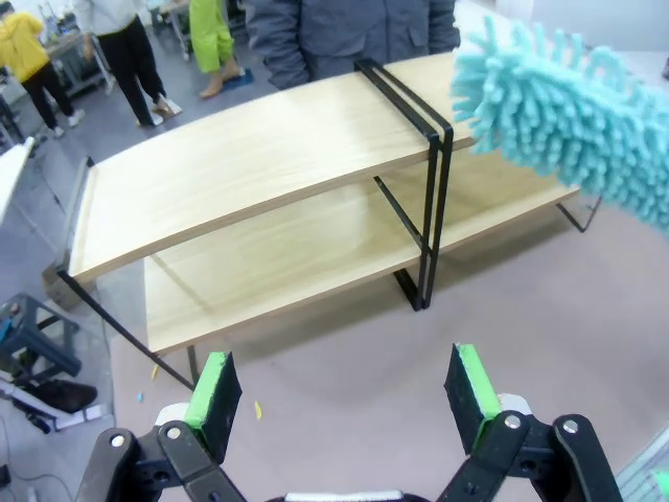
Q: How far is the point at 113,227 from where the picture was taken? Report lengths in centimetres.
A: About 36 cm from the camera.
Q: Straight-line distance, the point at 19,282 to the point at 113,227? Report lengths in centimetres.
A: They're about 242 cm apart.
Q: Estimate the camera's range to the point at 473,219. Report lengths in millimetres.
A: Looks like 531 mm.
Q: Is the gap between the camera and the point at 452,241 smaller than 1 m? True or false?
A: true
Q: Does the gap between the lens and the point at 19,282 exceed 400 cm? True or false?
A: false
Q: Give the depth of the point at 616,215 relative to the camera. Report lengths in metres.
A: Close to 0.69 m.
